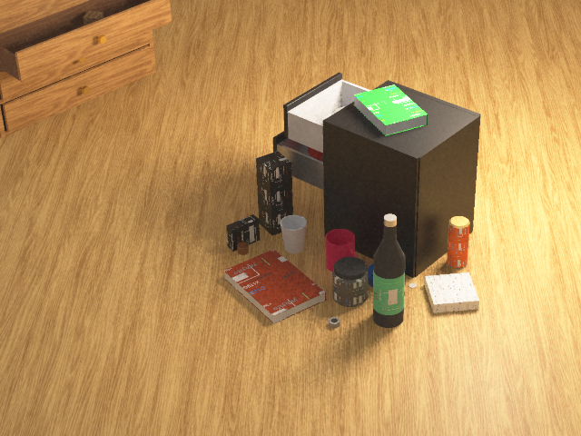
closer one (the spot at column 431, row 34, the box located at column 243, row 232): the box located at column 243, row 232
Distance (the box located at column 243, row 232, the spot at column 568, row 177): 0.97 m
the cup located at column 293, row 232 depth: 3.29 m
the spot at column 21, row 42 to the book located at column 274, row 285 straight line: 1.24 m
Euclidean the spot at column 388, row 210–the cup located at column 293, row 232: 0.27 m
